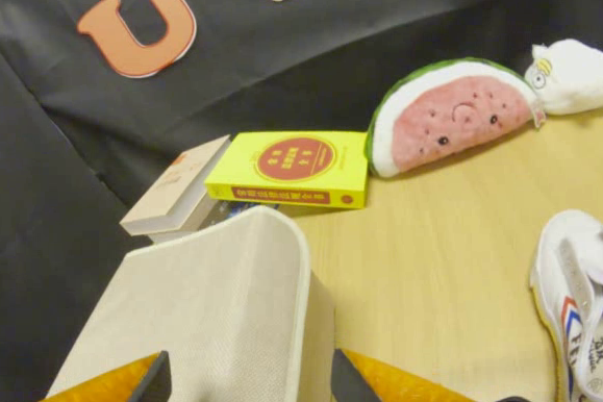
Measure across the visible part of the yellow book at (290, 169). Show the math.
Actual span ≈ 25.1 cm
Endpoints: (212, 169), (367, 169)
Span in the image = 367 − 212 = 155 px
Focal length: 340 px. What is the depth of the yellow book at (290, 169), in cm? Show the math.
Distance = focal length × actual span ÷ span in the image = 340 × 25.1 ÷ 155 = 55.1 cm
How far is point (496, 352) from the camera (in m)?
0.210
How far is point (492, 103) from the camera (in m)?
0.371
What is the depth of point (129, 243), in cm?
102.3
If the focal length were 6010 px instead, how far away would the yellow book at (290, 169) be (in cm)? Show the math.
Distance = focal length × actual span ÷ span in the image = 6010 × 25.1 ÷ 155 = 973.2 cm
